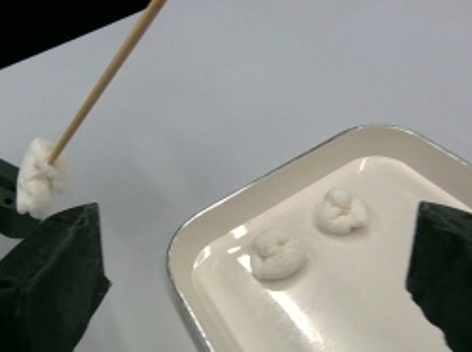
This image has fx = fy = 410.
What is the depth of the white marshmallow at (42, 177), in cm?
13.9
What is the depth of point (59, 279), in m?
0.073
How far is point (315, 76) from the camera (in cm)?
30.6
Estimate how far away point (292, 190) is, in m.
0.228
